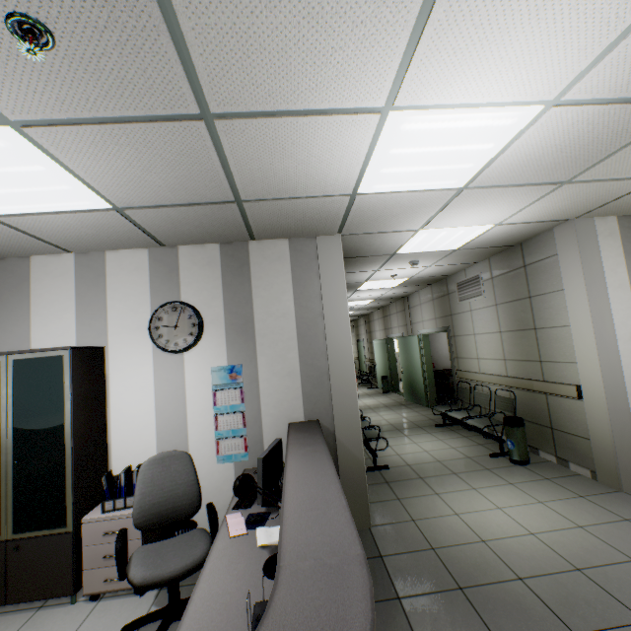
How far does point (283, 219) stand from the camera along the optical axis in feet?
10.3

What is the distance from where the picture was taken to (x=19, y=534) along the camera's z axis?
107 inches

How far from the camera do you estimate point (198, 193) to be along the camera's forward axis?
2.50 meters

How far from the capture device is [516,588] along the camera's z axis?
2.45 meters

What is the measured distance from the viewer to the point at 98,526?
9.09 ft

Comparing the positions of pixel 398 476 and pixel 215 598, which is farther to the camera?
pixel 398 476

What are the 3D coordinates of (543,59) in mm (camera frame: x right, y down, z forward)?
(1122, -1258, 1551)

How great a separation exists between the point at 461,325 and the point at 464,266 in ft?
4.40

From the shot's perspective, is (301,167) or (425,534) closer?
(301,167)

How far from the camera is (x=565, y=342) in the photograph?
14.0ft

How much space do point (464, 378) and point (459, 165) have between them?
5.44 meters

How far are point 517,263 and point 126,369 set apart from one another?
5.68 meters

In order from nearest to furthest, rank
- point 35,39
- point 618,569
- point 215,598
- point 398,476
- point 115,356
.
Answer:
point 35,39
point 215,598
point 618,569
point 115,356
point 398,476

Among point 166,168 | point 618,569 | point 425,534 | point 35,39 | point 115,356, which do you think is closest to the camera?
point 35,39

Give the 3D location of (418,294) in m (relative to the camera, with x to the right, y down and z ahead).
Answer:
(2.93, -0.60, 8.96)

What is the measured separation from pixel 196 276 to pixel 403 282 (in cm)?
508

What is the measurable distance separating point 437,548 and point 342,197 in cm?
338

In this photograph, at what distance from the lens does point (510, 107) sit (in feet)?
6.15

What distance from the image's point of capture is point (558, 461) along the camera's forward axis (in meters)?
4.52

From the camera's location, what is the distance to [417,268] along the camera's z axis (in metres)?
6.00

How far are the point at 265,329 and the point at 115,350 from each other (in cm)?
165

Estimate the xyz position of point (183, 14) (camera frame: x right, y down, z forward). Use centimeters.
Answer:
(-50, -114, 119)
